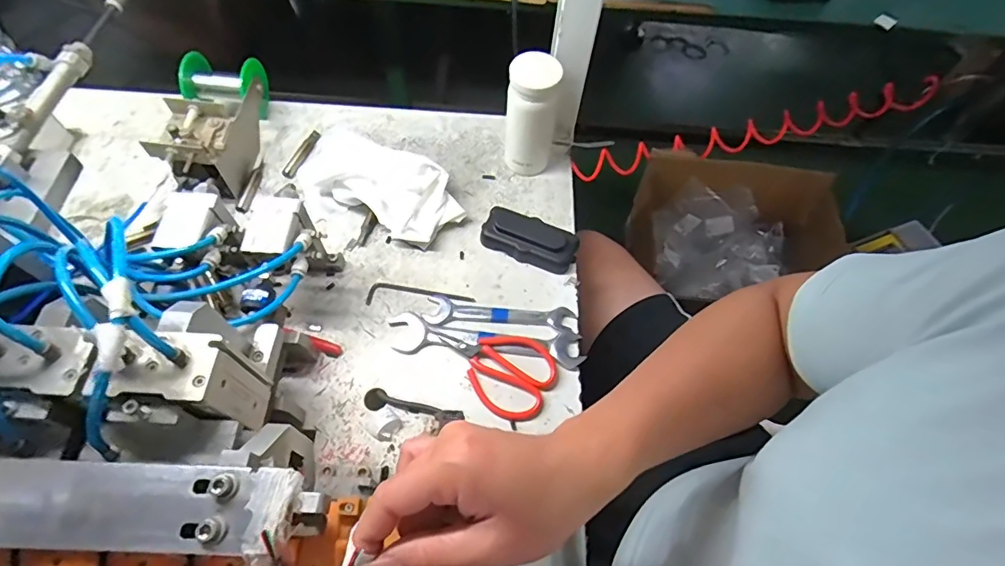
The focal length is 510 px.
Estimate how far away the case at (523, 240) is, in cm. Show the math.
Edge pixels: (482, 225), (575, 257)
Actual size across the view ≈ 11.2 cm
Apparent size = √((575 - 482)² + (257 - 225)²) = 98 px
Distance = focal length × actual size / apparent size = 510 × 11.2 / 98 = 58.3 cm
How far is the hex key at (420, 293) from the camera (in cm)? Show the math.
Edge pixels: (365, 302), (474, 298)
Actual size across the view ≈ 11.7 cm
Apparent size = √((474 - 365)² + (302 - 298)²) = 109 px
Distance = focal length × actual size / apparent size = 510 × 11.7 / 109 = 54.7 cm
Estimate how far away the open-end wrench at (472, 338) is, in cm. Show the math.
Edge pixels: (390, 326), (576, 342)
Actual size across the view ≈ 19.1 cm
Apparent size = √((576 - 390)² + (342 - 326)²) = 187 px
Distance = focal length × actual size / apparent size = 510 × 19.1 / 187 = 52.1 cm
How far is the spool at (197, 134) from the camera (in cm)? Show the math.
Edge pixels: (253, 58), (193, 178)
Actual size across the view ≈ 15.5 cm
Apparent size = √((253 - 193)² + (178 - 58)²) = 134 px
Distance = focal length × actual size / apparent size = 510 × 15.5 / 134 = 59.0 cm
